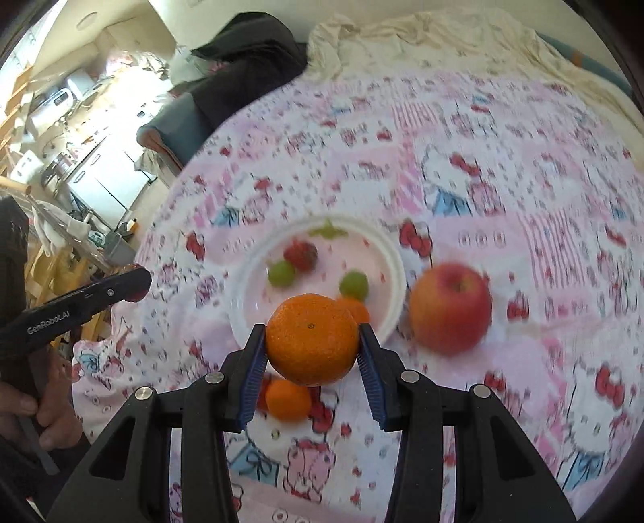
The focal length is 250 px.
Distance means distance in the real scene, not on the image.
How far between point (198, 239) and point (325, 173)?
22.8 centimetres

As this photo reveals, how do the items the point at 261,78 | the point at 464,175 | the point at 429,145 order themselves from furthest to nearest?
the point at 261,78 → the point at 429,145 → the point at 464,175

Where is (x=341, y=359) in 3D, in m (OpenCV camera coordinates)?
(0.012, 0.038, 0.097)

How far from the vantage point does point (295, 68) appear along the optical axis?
0.860 meters

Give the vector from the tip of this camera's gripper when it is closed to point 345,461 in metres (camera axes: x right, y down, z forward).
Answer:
(0.028, 0.130, 0.034)

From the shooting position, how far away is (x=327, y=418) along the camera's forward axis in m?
0.200

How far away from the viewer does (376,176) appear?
33.6 centimetres

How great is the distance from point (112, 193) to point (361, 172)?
262.8 centimetres

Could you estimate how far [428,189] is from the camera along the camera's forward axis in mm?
281

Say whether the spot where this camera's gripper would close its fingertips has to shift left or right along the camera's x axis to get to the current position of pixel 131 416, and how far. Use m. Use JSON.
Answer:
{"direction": "left", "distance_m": 0.058}

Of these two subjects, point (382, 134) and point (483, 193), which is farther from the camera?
point (382, 134)

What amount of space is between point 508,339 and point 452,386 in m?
0.071

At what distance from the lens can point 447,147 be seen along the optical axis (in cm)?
31.2

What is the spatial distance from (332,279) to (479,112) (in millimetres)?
446

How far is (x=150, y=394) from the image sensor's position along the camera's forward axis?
0.207ft

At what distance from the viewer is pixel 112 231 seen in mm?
1777

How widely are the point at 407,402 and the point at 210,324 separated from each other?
0.892 feet

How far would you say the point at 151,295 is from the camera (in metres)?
0.329

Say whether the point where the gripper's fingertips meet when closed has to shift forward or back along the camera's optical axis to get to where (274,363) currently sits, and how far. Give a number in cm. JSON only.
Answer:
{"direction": "back", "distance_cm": 2.4}

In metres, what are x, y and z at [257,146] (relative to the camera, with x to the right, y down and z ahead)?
(-0.116, -0.256, 0.474)

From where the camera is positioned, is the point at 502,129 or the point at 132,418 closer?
the point at 132,418

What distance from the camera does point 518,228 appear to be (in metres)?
0.209

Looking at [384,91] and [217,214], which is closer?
[217,214]

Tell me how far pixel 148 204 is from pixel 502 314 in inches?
100.05

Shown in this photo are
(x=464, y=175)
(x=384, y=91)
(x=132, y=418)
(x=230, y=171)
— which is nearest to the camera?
(x=132, y=418)

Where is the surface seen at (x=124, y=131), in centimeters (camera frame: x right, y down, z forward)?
(-200.5, -145.2, 176.9)

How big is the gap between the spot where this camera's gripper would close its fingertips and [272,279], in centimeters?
16.8
